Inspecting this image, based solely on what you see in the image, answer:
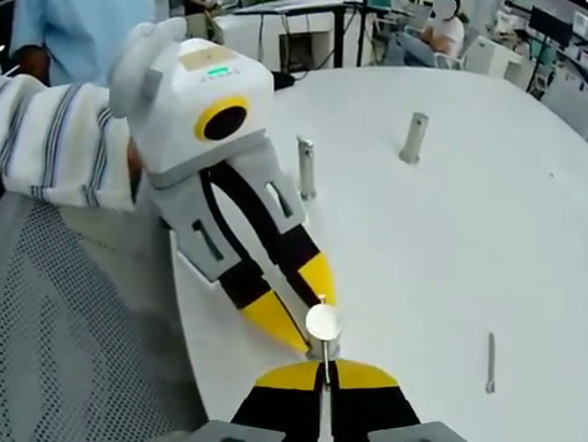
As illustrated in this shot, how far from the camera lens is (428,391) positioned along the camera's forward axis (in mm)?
141

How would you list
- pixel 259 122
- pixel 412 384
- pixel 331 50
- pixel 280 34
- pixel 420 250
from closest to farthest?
1. pixel 259 122
2. pixel 412 384
3. pixel 420 250
4. pixel 280 34
5. pixel 331 50

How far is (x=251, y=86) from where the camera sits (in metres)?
0.102

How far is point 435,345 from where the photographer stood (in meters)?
0.163

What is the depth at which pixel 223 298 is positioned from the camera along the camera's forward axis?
20.5 centimetres

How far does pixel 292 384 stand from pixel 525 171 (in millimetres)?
456

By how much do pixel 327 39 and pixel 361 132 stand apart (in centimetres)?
189.0

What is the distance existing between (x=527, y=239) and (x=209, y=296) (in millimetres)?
345

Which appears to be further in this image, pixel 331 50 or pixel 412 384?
pixel 331 50

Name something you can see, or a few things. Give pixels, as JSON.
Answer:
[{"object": "cotter pin", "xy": [326, 360]}]

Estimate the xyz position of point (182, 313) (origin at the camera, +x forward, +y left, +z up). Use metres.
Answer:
(0.198, 0.096, -0.075)

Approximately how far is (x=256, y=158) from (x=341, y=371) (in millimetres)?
123

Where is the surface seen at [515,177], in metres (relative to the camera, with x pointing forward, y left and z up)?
(0.286, -0.326, 0.075)

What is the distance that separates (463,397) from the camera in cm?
13.1

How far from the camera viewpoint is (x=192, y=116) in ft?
0.307

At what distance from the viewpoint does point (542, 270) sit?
18.8cm

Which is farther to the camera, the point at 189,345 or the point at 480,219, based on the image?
the point at 480,219

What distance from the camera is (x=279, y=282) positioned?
0.211 metres
